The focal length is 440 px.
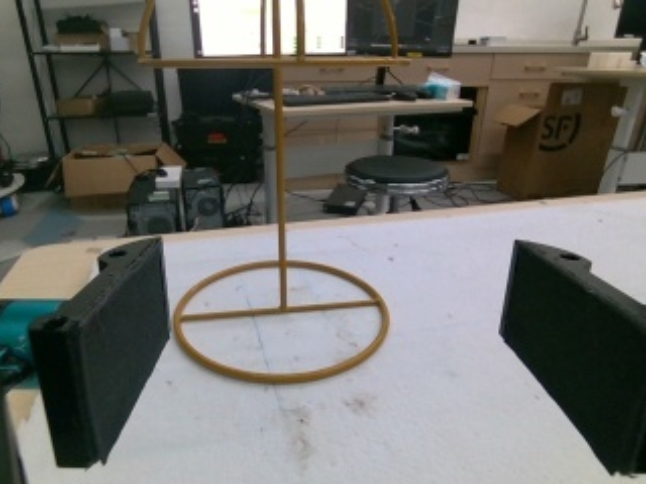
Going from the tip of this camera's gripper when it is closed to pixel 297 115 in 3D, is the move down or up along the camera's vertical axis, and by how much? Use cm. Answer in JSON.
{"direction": "up", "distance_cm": 42.4}

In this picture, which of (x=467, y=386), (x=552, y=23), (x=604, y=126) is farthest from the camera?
(x=552, y=23)

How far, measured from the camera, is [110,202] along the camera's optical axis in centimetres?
245.1

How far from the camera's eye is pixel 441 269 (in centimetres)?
41.0

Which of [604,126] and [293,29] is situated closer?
[293,29]

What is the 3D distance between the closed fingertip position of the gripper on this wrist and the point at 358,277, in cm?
28.1

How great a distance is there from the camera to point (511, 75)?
2.84 m

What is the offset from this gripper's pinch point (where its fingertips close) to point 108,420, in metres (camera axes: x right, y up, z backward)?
(-0.038, -0.022, 0.043)

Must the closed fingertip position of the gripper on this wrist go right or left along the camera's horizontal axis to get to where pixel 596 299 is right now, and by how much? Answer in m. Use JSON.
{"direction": "right", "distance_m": 0.043}

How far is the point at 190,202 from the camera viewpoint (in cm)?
169.8

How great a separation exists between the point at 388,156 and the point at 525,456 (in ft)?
4.44

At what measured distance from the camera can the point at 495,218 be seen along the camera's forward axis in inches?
21.15

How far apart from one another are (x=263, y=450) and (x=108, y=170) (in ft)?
8.10

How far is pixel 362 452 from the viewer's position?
0.22 meters

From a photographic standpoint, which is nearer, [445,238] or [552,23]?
[445,238]

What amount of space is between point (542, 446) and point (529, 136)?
8.692 feet

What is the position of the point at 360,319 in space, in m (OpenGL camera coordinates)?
(0.027, -0.058, -0.328)

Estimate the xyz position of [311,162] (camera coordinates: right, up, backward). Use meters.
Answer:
(-0.060, 0.403, -2.223)

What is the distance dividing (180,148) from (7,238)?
118.6 cm

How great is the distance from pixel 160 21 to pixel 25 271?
9.302ft

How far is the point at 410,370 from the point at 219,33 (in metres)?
1.64

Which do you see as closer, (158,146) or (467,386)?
(467,386)

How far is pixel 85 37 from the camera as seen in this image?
257.4 cm

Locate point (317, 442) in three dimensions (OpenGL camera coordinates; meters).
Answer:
(-0.003, -0.103, -0.223)

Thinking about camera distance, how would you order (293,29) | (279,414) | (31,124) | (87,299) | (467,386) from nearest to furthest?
(87,299), (279,414), (467,386), (293,29), (31,124)

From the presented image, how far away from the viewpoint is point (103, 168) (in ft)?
7.64

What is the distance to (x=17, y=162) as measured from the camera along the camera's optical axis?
266.2 cm
